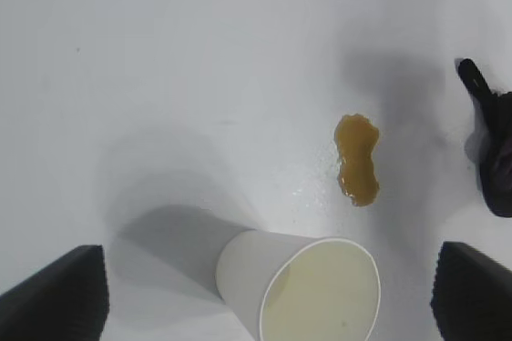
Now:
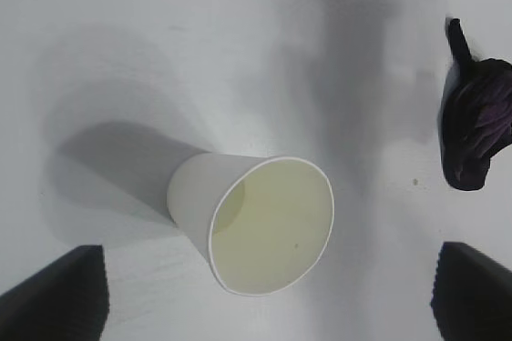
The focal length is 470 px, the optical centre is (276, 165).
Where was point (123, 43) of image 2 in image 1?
[177, 134]
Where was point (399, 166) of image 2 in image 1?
[442, 236]
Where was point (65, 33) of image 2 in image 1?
[127, 128]
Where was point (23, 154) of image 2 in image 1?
[87, 239]
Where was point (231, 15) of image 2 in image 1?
[274, 103]
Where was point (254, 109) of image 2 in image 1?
[297, 187]
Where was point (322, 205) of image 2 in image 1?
[368, 283]
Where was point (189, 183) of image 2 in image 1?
[238, 262]
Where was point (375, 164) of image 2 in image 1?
[418, 235]
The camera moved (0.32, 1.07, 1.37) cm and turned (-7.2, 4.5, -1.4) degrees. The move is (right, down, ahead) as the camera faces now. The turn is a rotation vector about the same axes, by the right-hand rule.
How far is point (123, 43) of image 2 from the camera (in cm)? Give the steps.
In image 1: (177, 134)
Lens distortion: small
Without the rotation = (177, 134) rotated by (7.2, -4.5, 1.4) degrees = (137, 70)
Parallax in y = 70 − 43 = 27 px
Pixels from centre = 70 − 165 = -95 px
Depth = (focal length × move down − pixels from centre × move ahead) ÷ parallax = (470 × 1.07 − (-95) × 1.37) ÷ 27 = (502.9 − (-130.15)) ÷ 27 = 633.05 ÷ 27 = 23.4 cm
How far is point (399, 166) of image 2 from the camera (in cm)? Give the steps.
In image 1: (442, 236)
Lens distortion: small
Without the rotation = (442, 236) rotated by (7.2, -4.5, 1.4) degrees = (399, 179)
Parallax in y = 179 − 166 = 13 px
Pixels from centre = 179 − 165 = 14 px
Depth = (focal length × move down − pixels from centre × move ahead) ÷ parallax = (470 × 1.07 − 14 × 1.37) ÷ 13 = (502.9 − 19.18) ÷ 13 = 483.72 ÷ 13 = 37.2 cm
